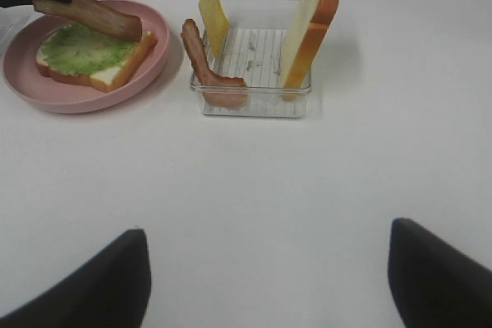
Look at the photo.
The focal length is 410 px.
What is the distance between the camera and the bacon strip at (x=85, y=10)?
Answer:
468 millimeters
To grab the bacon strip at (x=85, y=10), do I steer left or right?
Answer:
Left
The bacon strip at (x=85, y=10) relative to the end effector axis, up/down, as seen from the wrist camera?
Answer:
48 millimeters up
